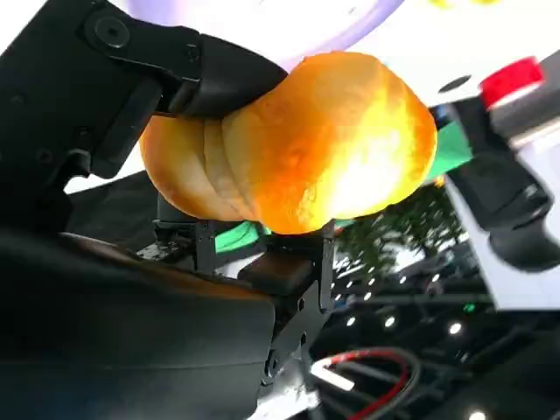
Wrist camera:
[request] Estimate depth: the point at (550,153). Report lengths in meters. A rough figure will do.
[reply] 1.9 m
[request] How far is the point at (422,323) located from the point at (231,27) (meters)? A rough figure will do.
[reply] 5.0 m
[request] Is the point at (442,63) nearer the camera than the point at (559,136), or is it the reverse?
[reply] the point at (442,63)
